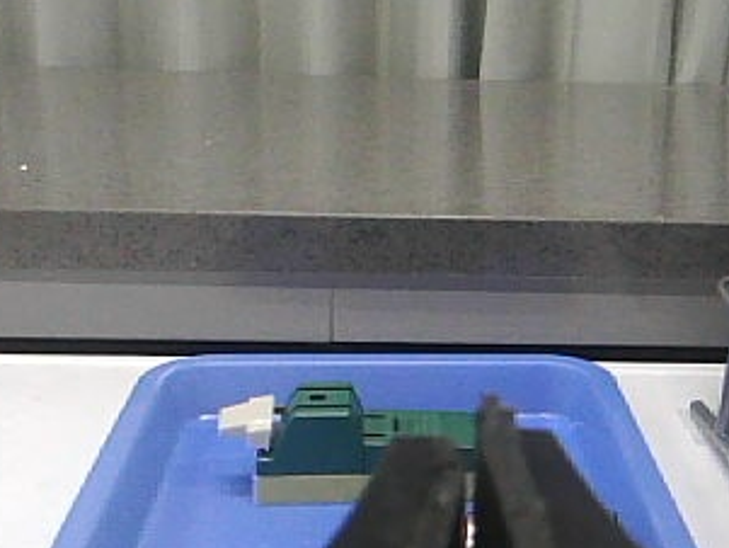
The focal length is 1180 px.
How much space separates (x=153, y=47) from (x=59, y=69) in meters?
0.100

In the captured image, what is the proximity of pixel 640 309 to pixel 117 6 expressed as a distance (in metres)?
0.783

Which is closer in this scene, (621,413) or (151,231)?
(621,413)

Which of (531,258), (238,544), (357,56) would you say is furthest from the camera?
(357,56)

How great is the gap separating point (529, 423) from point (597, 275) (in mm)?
129

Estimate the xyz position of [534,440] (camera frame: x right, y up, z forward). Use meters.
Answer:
(0.017, -0.016, 0.116)

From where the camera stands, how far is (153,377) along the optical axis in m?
0.663

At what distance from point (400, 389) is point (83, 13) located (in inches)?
30.80

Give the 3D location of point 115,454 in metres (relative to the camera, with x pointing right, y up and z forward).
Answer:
(-0.116, -0.085, 0.576)

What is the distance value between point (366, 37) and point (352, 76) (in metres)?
0.053

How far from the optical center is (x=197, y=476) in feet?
2.000

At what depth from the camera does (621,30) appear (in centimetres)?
126.0

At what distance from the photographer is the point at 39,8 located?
1284 mm

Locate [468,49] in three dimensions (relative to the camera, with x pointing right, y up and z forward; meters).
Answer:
(0.115, 0.248, 1.303)

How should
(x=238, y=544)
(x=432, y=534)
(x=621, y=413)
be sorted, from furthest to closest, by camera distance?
(x=621, y=413) > (x=238, y=544) > (x=432, y=534)

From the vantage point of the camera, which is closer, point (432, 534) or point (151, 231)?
point (432, 534)

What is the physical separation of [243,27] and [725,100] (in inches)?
20.59

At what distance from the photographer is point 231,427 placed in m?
0.580

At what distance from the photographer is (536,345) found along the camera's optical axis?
30.29 inches

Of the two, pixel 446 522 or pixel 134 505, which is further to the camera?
pixel 134 505

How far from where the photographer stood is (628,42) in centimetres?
126.5

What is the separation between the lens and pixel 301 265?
0.752 metres

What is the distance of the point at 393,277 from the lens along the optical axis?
2.472ft
